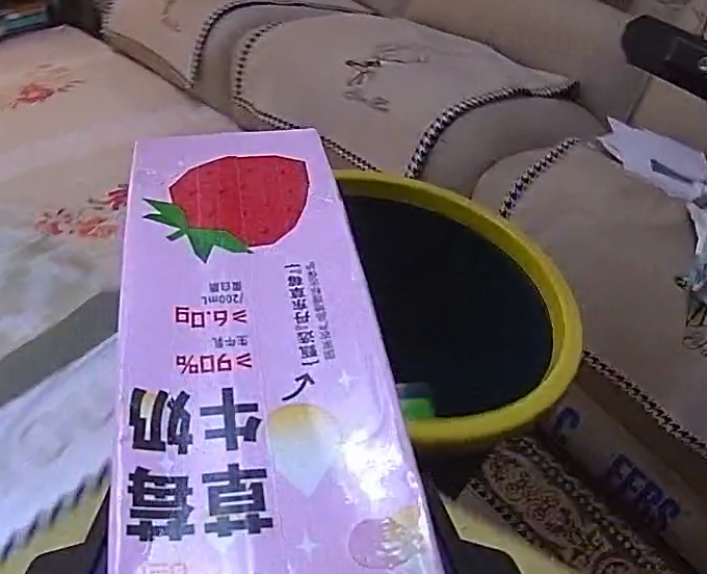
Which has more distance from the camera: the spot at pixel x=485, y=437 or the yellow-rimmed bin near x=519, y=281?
yellow-rimmed bin near x=519, y=281
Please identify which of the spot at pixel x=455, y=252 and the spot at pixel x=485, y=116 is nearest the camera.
spot at pixel x=455, y=252
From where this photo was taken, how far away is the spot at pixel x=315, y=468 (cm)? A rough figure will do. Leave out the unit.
9
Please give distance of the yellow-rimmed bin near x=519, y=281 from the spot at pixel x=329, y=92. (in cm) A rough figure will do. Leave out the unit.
95
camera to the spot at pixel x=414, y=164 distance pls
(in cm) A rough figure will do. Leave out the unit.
114
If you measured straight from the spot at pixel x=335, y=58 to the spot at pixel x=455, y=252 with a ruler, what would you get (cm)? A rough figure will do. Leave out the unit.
97
